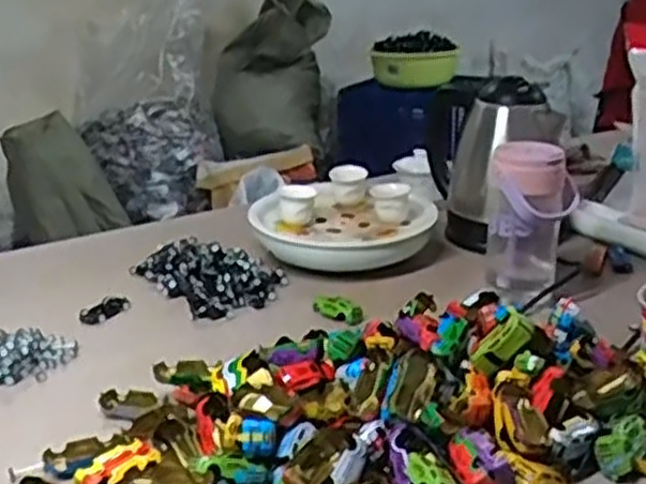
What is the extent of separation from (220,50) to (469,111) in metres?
1.655

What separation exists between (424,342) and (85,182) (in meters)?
1.641

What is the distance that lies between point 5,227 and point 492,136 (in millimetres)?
1598

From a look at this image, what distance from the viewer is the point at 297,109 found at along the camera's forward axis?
103.71 inches

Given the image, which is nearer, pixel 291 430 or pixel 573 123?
pixel 291 430

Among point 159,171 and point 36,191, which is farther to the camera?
point 159,171

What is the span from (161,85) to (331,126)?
0.555m

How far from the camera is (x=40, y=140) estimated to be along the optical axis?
83.75 inches

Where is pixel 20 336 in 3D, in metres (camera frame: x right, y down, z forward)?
(-0.321, 0.101, 0.883)

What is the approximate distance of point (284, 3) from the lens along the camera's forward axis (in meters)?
2.427

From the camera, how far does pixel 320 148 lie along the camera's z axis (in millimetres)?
2636

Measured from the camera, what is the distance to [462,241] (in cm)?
114.9

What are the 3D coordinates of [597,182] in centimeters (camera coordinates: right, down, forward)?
(41.2, -8.9, 124.8)

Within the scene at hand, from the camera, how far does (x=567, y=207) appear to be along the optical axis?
3.086ft

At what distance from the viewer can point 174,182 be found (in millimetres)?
2511

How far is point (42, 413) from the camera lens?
779 mm

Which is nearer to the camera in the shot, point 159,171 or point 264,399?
point 264,399

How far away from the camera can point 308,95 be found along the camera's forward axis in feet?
8.807

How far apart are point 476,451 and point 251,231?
21.24 inches

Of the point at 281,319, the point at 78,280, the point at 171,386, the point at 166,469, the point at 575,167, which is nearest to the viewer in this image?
the point at 166,469

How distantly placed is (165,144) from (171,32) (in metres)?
0.347

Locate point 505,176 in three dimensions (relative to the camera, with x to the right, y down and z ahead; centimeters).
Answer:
(20.2, -7.3, 92.4)

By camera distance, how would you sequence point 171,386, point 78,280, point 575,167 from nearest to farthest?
point 171,386, point 78,280, point 575,167
